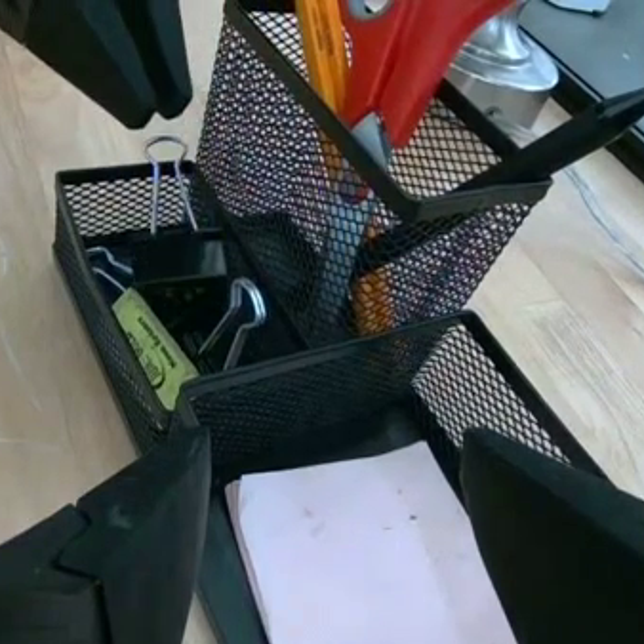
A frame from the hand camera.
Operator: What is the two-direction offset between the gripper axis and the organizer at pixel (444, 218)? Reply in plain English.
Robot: To point right at the organizer at pixel (444, 218), I need to shift 31 mm to the right and 32 mm up.
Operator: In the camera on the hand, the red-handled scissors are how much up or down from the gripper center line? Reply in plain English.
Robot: In the eye-in-hand camera, the up/down gap between the gripper's aim and the red-handled scissors is 78 mm up.
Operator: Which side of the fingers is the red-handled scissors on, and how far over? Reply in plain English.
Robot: Seen from the wrist camera, the red-handled scissors are offset from the fingertips by 29 mm to the right.
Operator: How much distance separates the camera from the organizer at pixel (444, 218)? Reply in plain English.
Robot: Seen from the camera, the organizer at pixel (444, 218) lies at a depth of 153 mm.
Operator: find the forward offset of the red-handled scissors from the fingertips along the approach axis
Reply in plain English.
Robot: In the pointing direction, the distance still to close between the jaws and the red-handled scissors is 110 mm.
